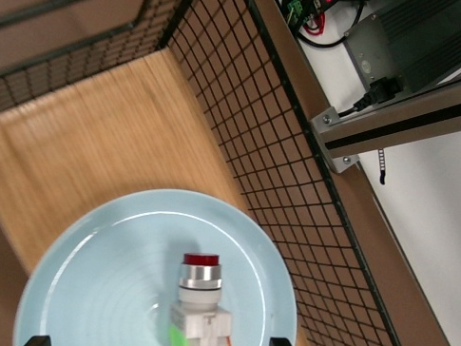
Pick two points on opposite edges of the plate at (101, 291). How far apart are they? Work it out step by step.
Actual size ≈ 18.3 cm
Edge pixels: (16, 316), (296, 316)
Apparent size = 296 − 16 = 280 px
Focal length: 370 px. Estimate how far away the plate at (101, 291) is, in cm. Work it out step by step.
Depth = focal length × actual size ÷ apparent size = 370 × 18.3 ÷ 280 = 24.2 cm
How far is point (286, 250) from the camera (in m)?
0.261
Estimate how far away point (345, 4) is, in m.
0.501
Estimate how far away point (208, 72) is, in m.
0.237
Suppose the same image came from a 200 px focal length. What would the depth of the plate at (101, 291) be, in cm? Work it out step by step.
Depth = focal length × actual size ÷ apparent size = 200 × 18.3 ÷ 280 = 13.1 cm
